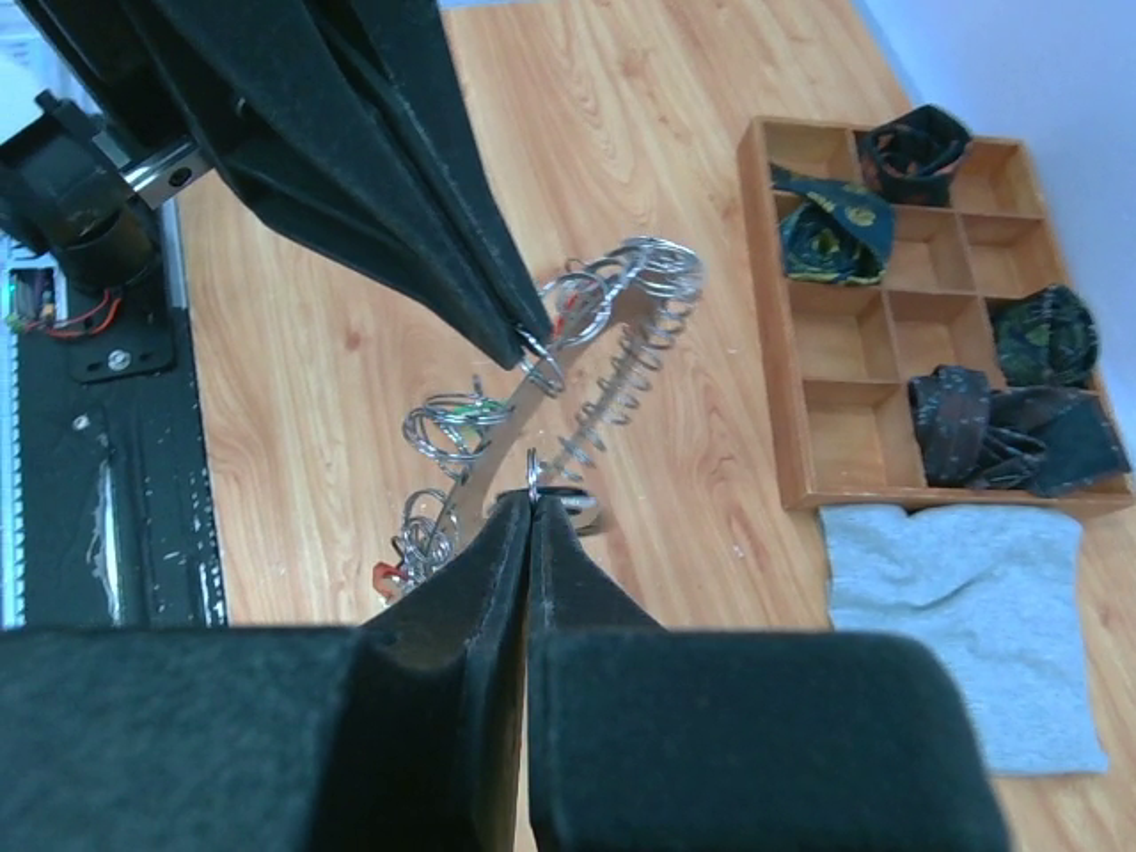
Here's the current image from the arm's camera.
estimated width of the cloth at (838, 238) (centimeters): 8.6
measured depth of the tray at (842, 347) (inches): 22.8
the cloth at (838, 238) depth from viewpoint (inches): 22.6
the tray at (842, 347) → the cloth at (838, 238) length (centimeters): 9.0
